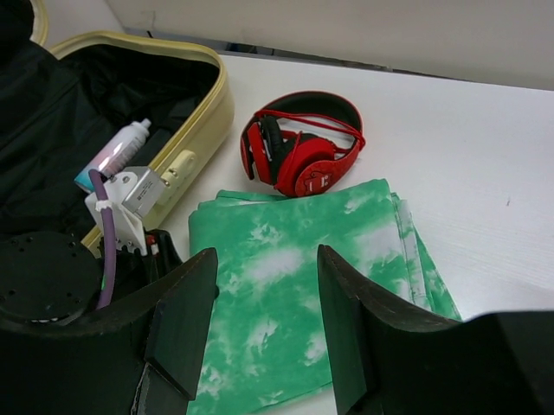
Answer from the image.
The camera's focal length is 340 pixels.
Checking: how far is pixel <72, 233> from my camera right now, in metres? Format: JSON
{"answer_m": 0.488}
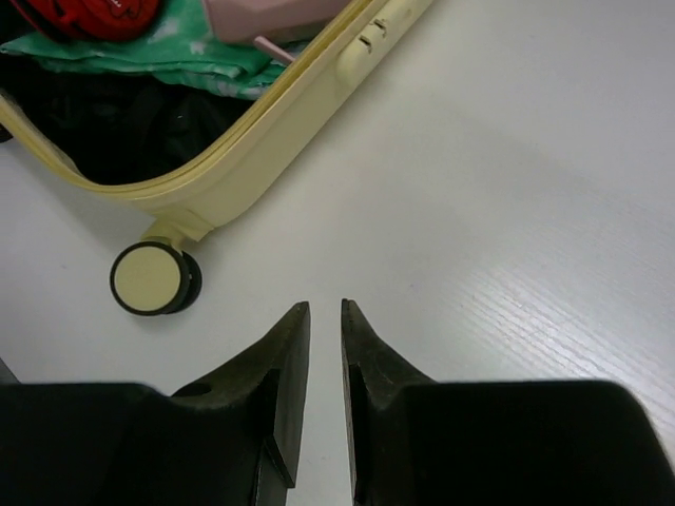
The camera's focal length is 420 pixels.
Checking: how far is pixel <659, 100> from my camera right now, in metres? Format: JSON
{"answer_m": 0.326}
